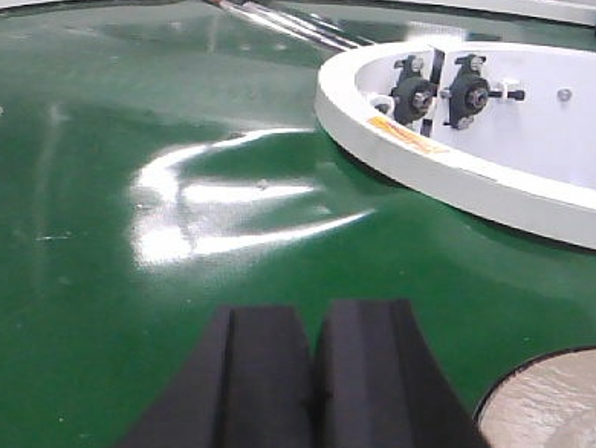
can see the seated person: N
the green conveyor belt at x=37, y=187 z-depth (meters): 0.547
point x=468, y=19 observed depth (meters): 1.426
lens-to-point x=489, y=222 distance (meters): 0.570
